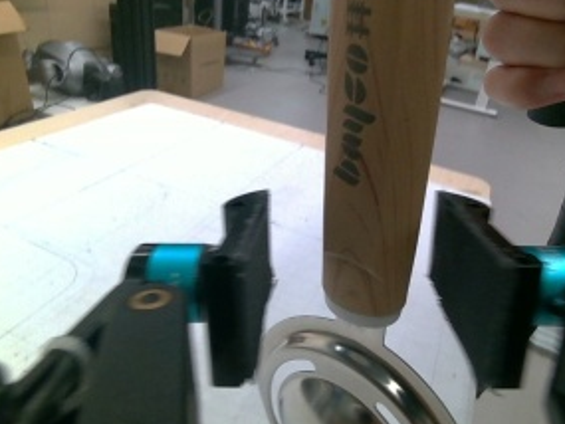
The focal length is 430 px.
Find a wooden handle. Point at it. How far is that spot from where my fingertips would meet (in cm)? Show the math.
Where the fingertips would meet: pixel (348, 234), depth ≈ 11.4 cm
Wooden handle: pixel (393, 2), depth ≈ 7.3 cm
Ahead = object depth - fingertip depth = 7.3 - 11.4 = -4.1 cm
Right of the fingertips ≈ 0.4 cm
Down from the fingertips ≈ -4.2 cm
Distance = sqrt(ahead^2 + right^2 + down^2) = sqrt((-4.1)^2 + 0.4^2 + (-4.2)^2) = 5.9 cm
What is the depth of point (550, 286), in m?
0.08
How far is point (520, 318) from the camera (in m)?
0.08
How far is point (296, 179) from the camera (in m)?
0.49
